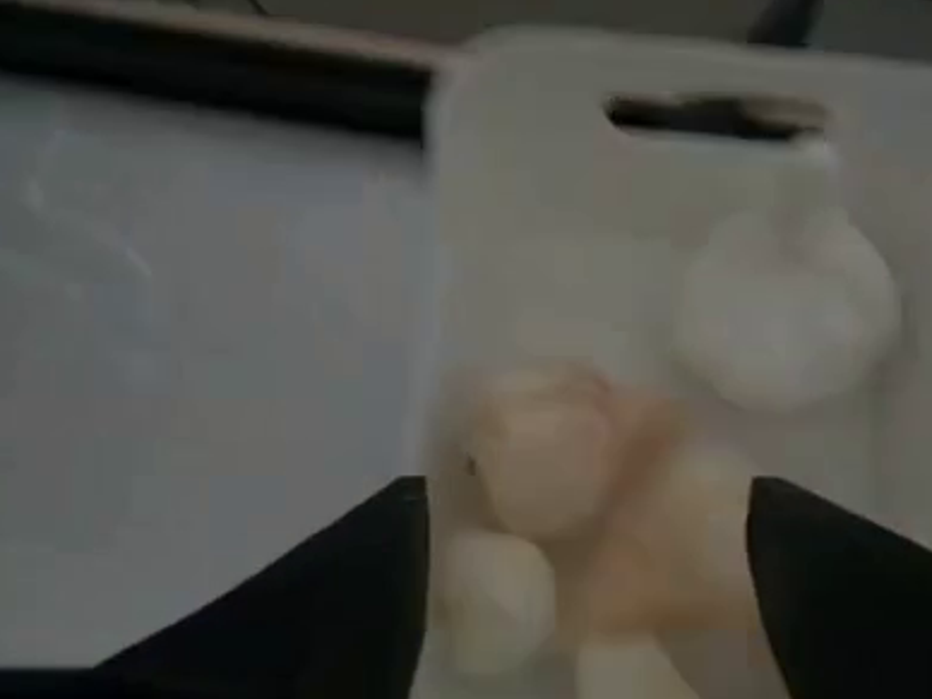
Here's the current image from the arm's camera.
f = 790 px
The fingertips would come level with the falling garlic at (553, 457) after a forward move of 6 centimeters.
